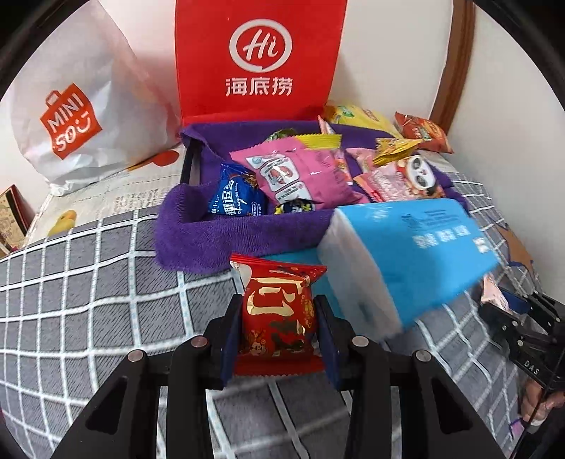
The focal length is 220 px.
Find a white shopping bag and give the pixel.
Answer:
[70,117]

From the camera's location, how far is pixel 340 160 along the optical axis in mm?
245

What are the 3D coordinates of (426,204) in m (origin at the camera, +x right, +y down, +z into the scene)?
(0.120, -0.033, 0.145)

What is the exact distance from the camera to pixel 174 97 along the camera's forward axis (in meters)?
0.260

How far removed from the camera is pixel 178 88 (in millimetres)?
215

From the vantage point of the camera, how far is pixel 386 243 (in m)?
0.116

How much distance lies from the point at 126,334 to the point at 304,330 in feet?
0.411

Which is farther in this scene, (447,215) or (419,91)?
(419,91)

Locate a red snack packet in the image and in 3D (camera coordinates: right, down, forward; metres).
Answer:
[275,289], at (-0.001, 0.020, 0.099)

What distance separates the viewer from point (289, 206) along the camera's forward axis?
6.82 inches

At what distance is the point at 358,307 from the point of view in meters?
0.122

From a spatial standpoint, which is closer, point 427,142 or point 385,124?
point 385,124

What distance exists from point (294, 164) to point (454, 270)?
13.8 centimetres

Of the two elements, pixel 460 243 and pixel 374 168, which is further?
pixel 374 168

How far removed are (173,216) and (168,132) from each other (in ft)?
0.728

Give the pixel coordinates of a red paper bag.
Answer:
[257, 57]

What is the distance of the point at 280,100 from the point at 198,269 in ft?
0.872

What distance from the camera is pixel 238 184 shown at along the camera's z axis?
0.189 metres

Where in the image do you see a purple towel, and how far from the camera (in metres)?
(197, 239), 0.139 metres

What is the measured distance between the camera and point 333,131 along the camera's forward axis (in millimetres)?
277

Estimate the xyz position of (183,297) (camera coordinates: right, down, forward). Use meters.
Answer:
(-0.069, 0.037, 0.142)
